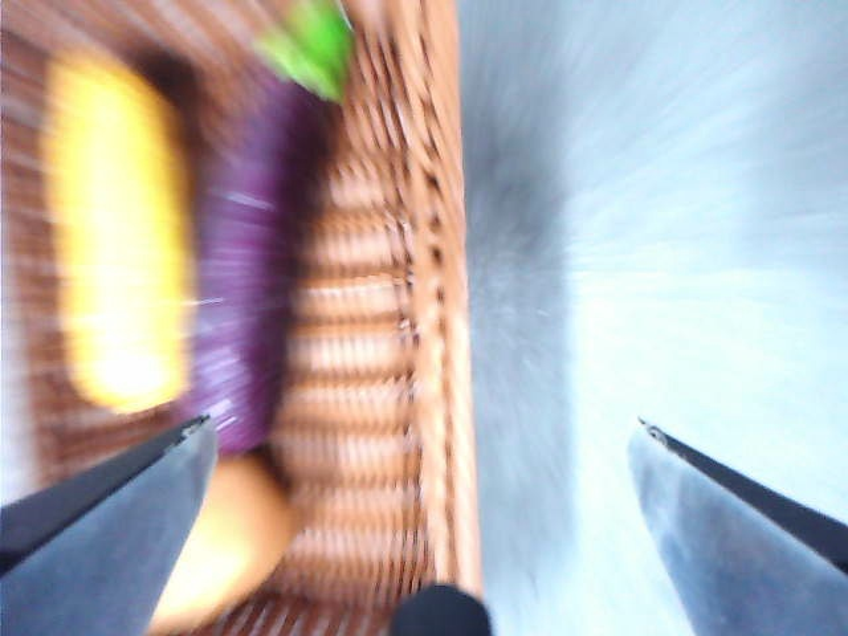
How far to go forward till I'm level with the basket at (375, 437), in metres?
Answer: around 0.094 m
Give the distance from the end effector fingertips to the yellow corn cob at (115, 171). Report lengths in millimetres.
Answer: around 164 mm
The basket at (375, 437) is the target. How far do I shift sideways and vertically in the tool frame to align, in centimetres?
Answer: left: 2.4 cm, down: 6.2 cm
